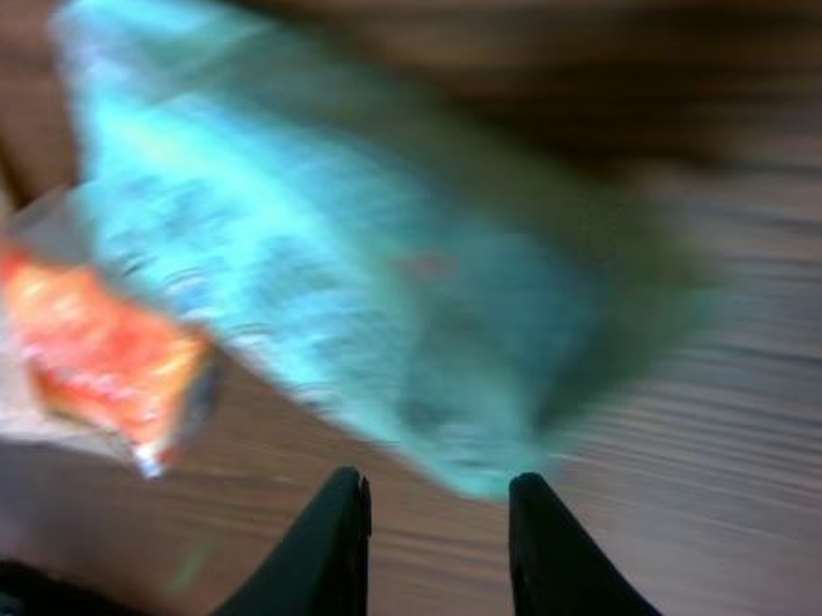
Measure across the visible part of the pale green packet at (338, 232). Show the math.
Actual size ≈ 6.5 cm
Opposite edges: (261, 372), (418, 88)
Size in the image = √((418 - 261)² + (372 - 88)²) = 325 px
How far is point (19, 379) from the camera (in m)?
0.152
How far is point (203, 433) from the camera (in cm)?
21.3
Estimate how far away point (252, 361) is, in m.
0.177
